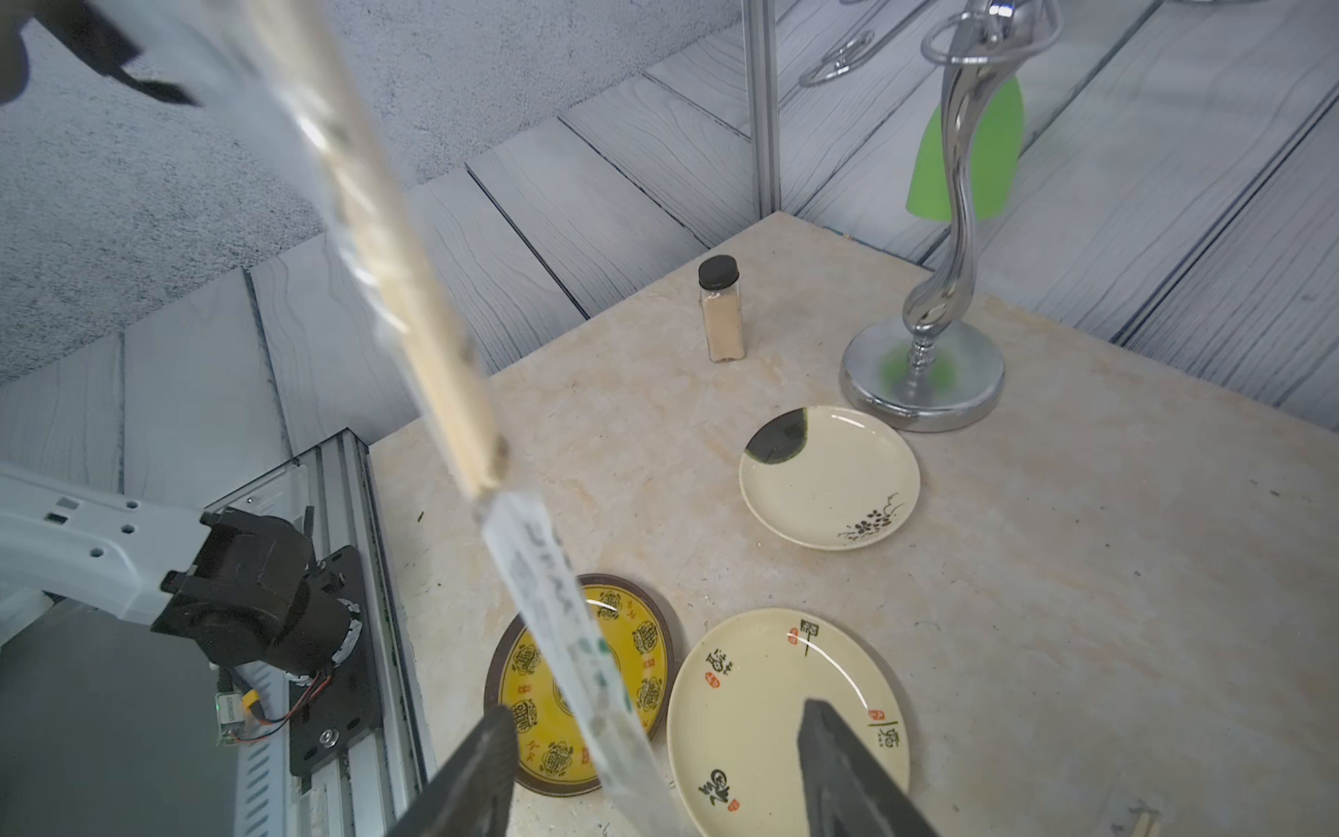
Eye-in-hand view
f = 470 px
The real width of the cream plate at pixel (x=830, y=472) is roughly 15.2 cm.
In this photo, of the chrome stand at pixel (x=923, y=367) and the yellow plate at pixel (x=555, y=768), the one closer to the camera is the yellow plate.
